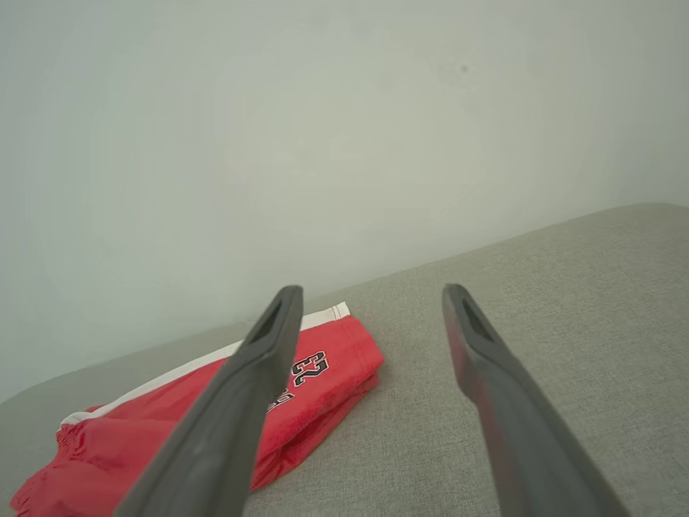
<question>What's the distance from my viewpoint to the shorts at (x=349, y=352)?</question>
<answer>29.0 centimetres</answer>
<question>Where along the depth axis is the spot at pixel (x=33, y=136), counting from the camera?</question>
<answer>55.9 centimetres</answer>
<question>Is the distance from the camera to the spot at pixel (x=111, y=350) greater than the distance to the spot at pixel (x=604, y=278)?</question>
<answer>yep</answer>
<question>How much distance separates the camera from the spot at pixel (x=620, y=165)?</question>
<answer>51.0 centimetres</answer>
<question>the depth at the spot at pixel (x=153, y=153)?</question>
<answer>56.1 centimetres</answer>
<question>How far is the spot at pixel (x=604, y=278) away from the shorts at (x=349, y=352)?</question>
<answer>24.0 centimetres</answer>
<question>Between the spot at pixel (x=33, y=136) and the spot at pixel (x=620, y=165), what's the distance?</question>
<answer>90.7 centimetres</answer>
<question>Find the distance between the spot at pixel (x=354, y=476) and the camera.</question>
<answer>22.7 centimetres</answer>
